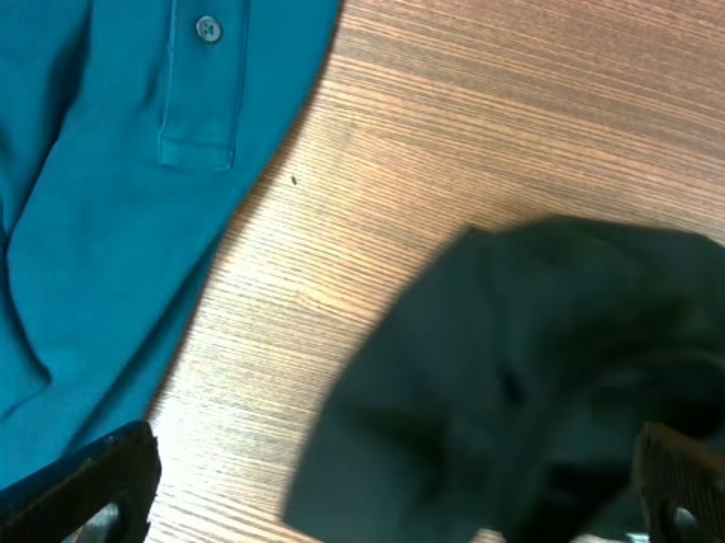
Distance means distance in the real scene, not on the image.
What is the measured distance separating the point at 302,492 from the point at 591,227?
0.22m

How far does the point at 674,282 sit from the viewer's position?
252 mm

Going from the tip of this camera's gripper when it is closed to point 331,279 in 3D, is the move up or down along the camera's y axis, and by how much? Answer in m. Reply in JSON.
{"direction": "up", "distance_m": 0.029}

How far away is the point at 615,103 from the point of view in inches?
9.82

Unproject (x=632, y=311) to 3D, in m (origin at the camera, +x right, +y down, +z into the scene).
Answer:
(0.145, 0.022, 0.252)

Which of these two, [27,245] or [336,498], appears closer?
[27,245]

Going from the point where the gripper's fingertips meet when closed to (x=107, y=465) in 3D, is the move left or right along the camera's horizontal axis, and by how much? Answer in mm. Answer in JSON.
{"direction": "left", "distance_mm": 48}

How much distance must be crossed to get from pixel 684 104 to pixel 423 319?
0.18 metres

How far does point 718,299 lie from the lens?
0.25 meters

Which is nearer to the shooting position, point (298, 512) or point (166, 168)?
point (166, 168)

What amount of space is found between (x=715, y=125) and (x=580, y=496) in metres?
0.21

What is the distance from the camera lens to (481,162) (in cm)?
25.6

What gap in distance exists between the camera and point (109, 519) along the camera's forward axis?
3.36 inches

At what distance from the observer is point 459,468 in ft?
0.88

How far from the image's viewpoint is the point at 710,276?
9.96 inches

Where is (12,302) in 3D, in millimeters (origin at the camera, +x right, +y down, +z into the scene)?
(-168, 15, 248)

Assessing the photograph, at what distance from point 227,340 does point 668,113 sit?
267 millimetres

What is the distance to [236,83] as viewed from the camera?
24.6cm

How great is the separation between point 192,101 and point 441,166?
128 millimetres

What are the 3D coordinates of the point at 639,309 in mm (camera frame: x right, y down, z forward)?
(149, 21, 252)

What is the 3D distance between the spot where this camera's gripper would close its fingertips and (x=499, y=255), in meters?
0.18

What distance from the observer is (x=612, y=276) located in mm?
251

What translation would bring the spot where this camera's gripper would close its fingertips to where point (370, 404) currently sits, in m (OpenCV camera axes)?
(-0.001, 0.039, 0.174)

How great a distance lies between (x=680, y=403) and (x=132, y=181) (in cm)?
30.1
